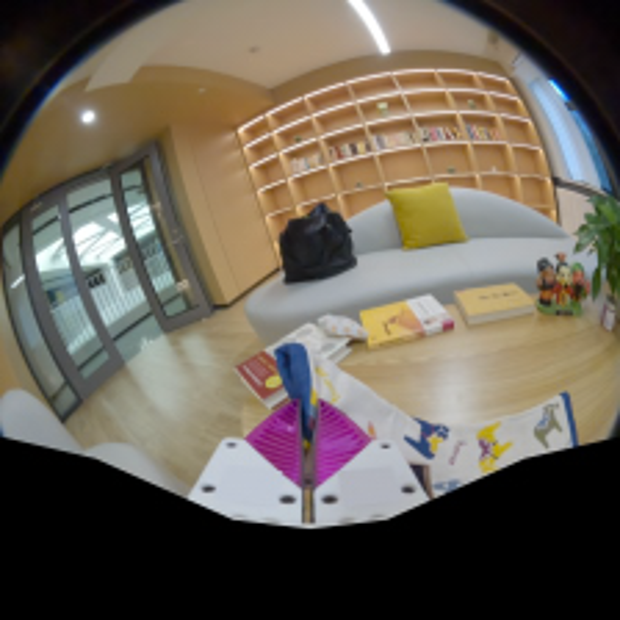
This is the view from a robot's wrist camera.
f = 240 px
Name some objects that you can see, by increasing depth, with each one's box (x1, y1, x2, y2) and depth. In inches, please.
1. yellow book: [454, 282, 534, 324], 17.7 in
2. red book: [235, 352, 288, 410], 18.3 in
3. yellow book: [360, 296, 454, 349], 20.2 in
4. grey sofa: [244, 188, 576, 343], 40.0 in
5. black bag: [280, 202, 357, 282], 42.7 in
6. yellow pillow: [385, 183, 468, 249], 46.2 in
7. glass door: [111, 144, 213, 332], 90.0 in

